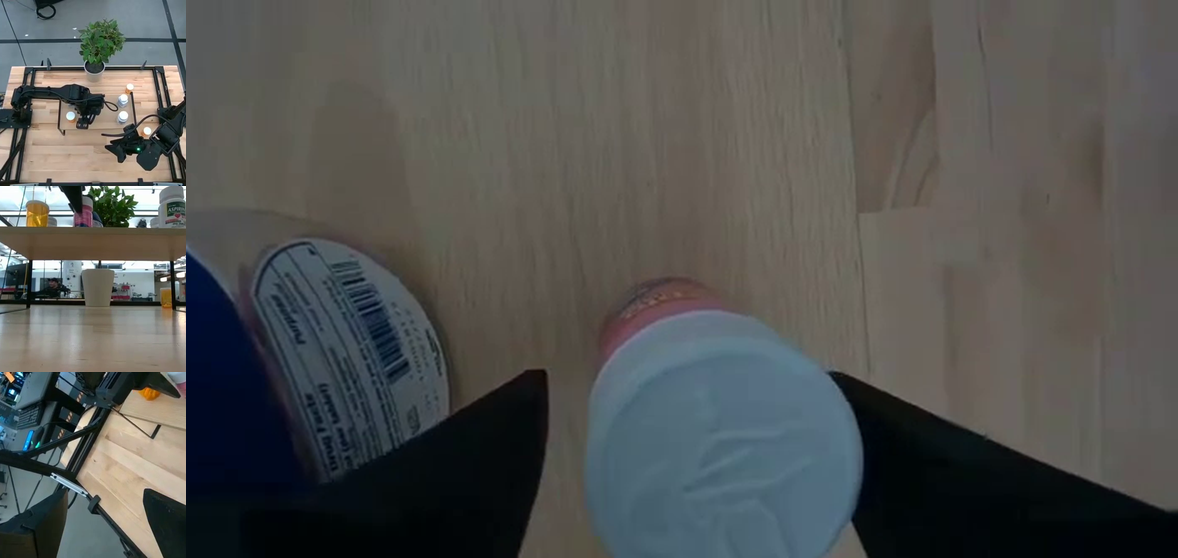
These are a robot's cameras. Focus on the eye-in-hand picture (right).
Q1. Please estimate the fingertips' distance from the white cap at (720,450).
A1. 4.2 centimetres

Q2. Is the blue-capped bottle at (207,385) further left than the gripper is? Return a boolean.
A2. True

